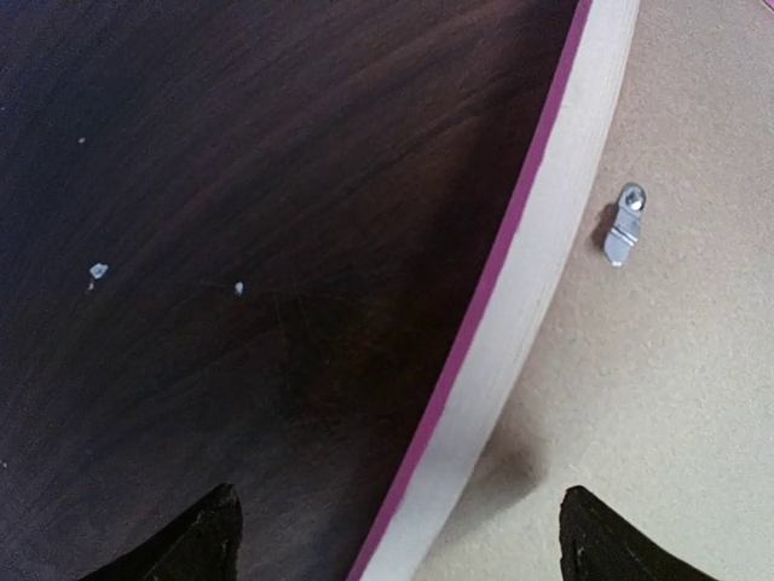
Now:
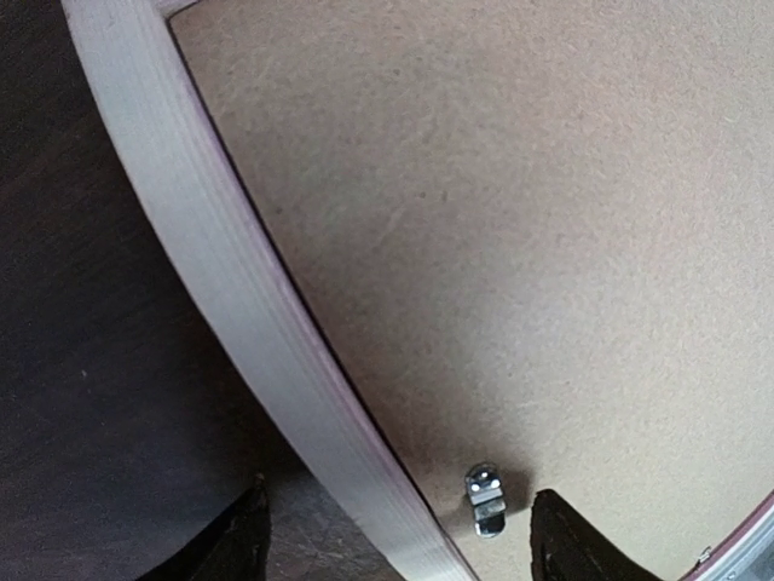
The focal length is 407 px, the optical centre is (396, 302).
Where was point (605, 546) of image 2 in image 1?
on the gripper
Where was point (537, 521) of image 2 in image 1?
on the gripper
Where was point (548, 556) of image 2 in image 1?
on the gripper
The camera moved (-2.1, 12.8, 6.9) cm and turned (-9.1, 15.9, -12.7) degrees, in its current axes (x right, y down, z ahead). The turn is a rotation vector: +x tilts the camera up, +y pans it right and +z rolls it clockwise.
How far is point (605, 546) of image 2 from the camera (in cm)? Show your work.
Same point in image 1: it moves with the camera, so can't triangulate
Depth by eye: about 6.2 cm
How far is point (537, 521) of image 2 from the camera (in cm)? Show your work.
Same point in image 1: it moves with the camera, so can't triangulate
Depth by eye: about 8.7 cm
